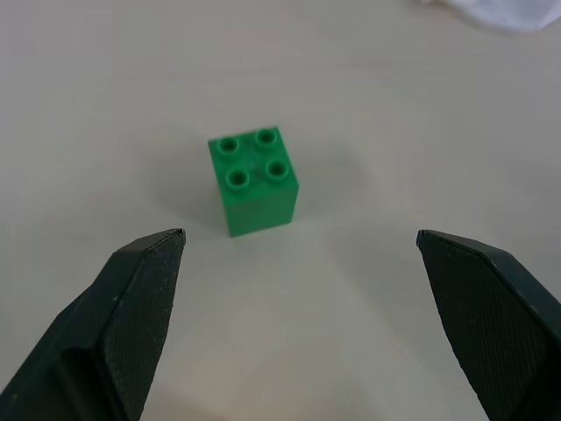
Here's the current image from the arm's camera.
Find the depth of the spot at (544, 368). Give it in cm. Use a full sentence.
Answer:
From where the picture was taken, the spot at (544, 368) is about 5.8 cm away.
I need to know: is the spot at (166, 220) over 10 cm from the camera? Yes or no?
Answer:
Yes
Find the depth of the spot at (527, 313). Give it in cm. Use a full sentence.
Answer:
The distance between the lens and the spot at (527, 313) is 6.2 cm.
